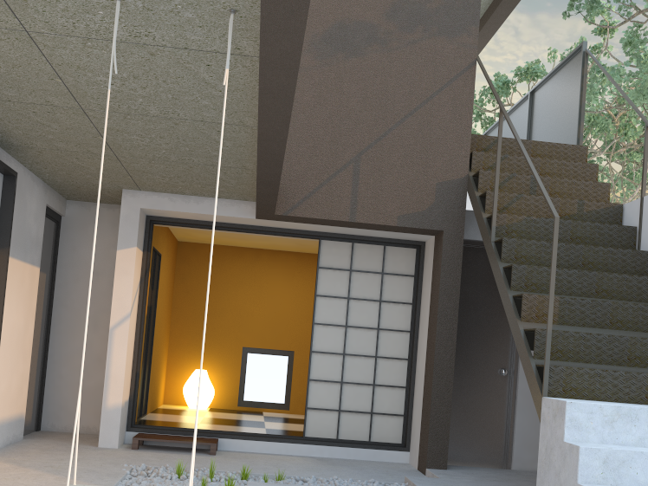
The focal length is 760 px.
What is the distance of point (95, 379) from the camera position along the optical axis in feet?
23.3

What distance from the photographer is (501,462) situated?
664 centimetres

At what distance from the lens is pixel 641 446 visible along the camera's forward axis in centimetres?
402

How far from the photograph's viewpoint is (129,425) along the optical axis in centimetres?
664

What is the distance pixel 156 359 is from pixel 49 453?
2708 millimetres

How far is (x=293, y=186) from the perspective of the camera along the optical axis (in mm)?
6376

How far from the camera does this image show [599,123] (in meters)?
11.8

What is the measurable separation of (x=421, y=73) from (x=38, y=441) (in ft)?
14.7

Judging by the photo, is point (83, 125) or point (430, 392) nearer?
point (83, 125)

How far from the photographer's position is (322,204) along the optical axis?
20.9 ft

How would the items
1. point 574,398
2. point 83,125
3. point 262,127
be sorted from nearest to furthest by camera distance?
point 262,127, point 574,398, point 83,125

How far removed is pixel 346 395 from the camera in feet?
22.8

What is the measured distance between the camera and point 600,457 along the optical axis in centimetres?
379

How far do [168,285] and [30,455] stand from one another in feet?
11.9

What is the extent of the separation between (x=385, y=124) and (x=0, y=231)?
3.14m

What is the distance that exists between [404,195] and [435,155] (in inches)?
17.0

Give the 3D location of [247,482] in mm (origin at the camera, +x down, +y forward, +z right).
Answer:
(1555, 4858, -499)

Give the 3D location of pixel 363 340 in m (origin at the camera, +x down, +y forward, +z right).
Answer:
(0.90, 7.04, 0.37)

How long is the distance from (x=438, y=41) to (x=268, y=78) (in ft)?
12.5

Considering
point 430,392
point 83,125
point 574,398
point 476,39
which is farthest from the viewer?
point 476,39

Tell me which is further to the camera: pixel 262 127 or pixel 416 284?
pixel 416 284

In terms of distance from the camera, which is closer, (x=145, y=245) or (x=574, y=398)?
(x=574, y=398)

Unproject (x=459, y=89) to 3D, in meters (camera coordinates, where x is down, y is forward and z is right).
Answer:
(-1.28, 6.62, 1.14)
